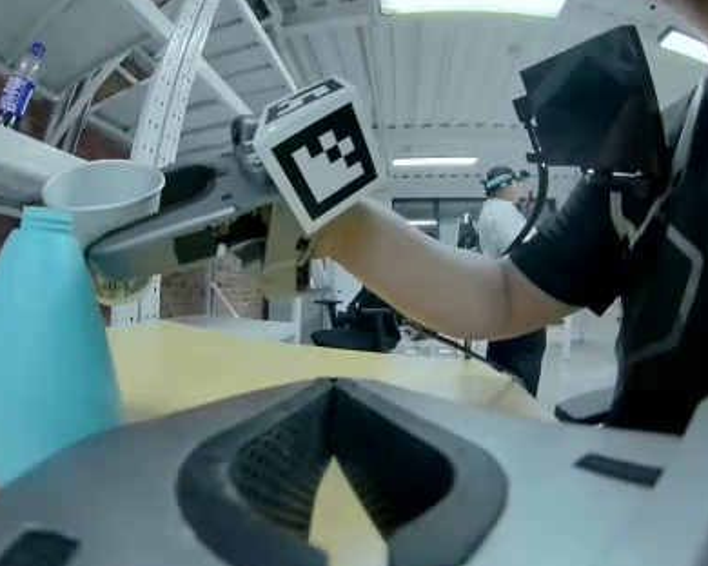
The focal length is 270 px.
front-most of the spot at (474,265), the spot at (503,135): spot at (474,265)
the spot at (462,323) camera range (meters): 0.255
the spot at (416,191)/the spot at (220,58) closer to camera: spot at (220,58)
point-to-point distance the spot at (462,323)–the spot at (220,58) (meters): 1.419
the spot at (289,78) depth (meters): 1.106
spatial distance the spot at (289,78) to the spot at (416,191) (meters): 3.786
